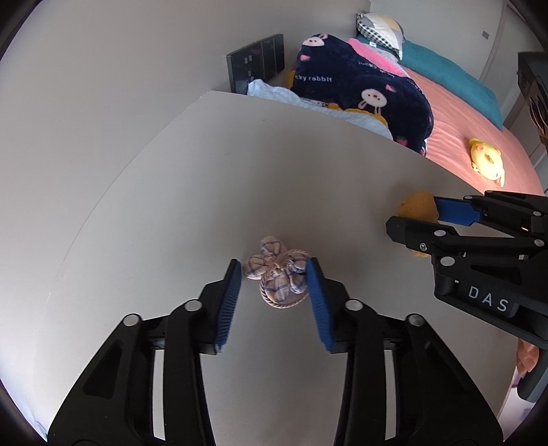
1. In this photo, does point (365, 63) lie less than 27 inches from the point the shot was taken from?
yep
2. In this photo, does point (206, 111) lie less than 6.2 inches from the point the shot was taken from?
nope
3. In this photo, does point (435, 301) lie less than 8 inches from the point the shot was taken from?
yep
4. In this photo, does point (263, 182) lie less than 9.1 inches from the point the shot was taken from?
yep
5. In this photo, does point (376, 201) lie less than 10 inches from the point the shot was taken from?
yep
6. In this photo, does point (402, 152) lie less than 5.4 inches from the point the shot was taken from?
nope
